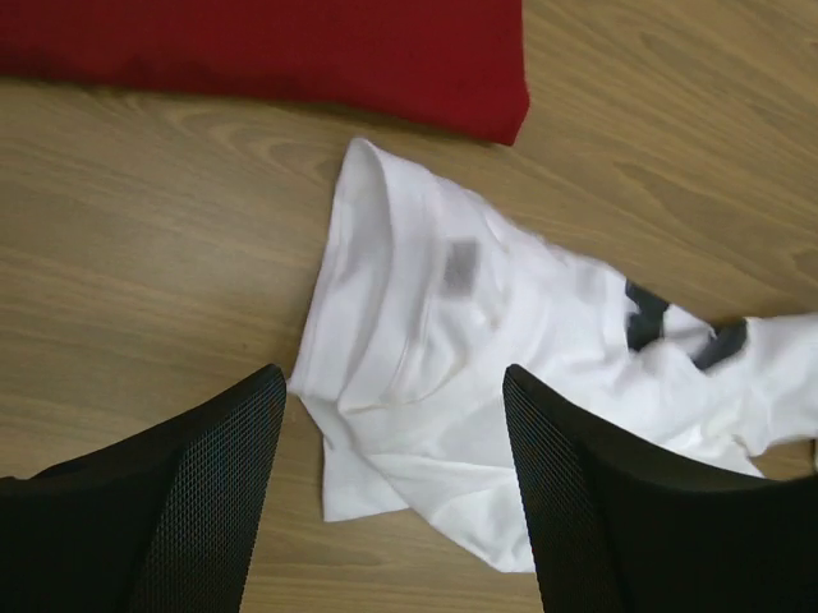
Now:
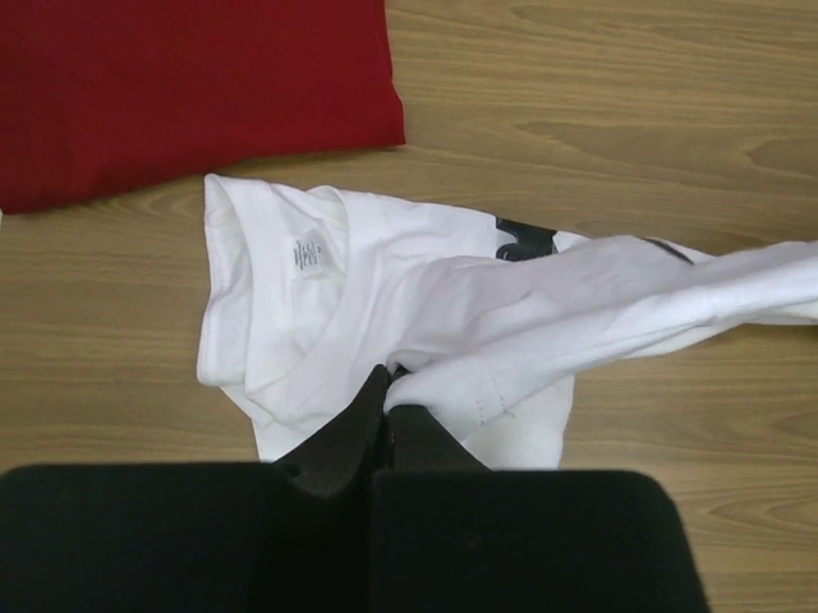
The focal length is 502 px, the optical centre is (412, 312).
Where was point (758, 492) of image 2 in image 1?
hidden
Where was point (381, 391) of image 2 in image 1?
on the gripper
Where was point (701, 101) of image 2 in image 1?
[771, 192]
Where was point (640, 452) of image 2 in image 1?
hidden
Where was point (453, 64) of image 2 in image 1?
[571, 72]
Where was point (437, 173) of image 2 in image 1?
[529, 188]
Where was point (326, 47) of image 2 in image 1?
[460, 1]
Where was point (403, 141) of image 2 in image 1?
[510, 143]
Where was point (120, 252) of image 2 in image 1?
[125, 170]
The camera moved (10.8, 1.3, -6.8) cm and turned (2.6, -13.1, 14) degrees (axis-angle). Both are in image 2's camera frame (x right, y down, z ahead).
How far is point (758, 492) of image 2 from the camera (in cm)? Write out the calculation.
Same point in image 1: hidden, so can't triangulate
Estimated depth ≈ 37.8 cm
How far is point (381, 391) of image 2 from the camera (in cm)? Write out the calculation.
Same point in image 1: it moves with the camera, so can't triangulate
Estimated depth ≈ 11.9 cm
